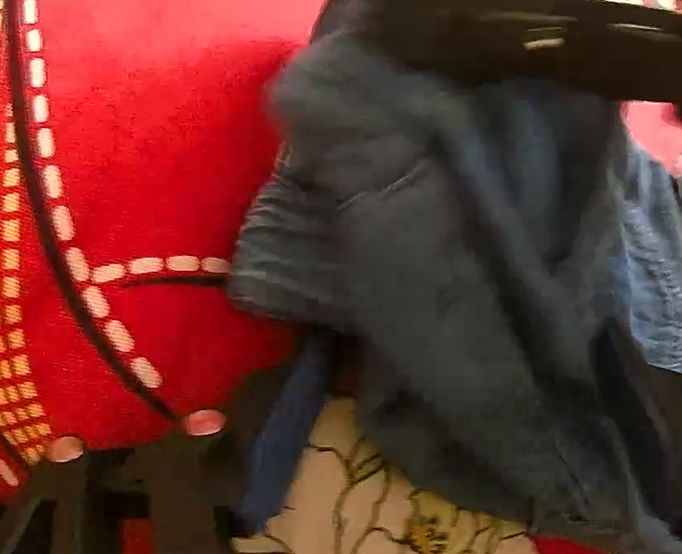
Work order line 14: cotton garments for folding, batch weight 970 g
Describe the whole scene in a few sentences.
A blurry dark grey-blue garment or piece of cloth fills the middle and right of the view, with a dark bar across the top right. Behind it is a bright red fabric printed with white dashes, black lines and yellow patterns. Lighter blue cloth shows at the right edge, and a cream area with dark line drawings is visible at the bottom.

Say which is more distant from the camera: the point at column 462, row 254 or point column 331, row 458.
point column 331, row 458

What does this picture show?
It shows a close, blurred view of dark grey-blue cloth over a colourful red, cream and black patterned fabric.

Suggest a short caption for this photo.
Dark cloth in motion over a bright red patterned fabric.

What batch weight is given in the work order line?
970 g

How distant is point column 403, row 19 from the point at column 462, row 254 in cm?
5 cm

What's the z-distance of point column 448, row 239 from the camera in cm?
9 cm

